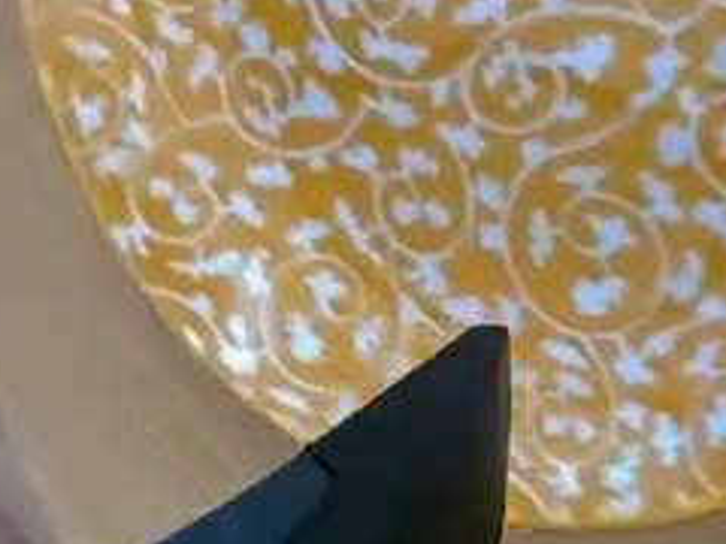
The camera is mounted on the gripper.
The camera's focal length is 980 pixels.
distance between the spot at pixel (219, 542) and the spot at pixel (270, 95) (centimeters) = 16.7
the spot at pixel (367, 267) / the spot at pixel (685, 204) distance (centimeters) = 7.4
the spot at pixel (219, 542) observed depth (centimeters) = 6.5
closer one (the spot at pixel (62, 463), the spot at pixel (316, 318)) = spot at pixel (316, 318)
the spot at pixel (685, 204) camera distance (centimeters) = 17.2
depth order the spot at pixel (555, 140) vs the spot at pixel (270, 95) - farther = spot at pixel (270, 95)
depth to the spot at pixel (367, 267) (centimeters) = 21.9
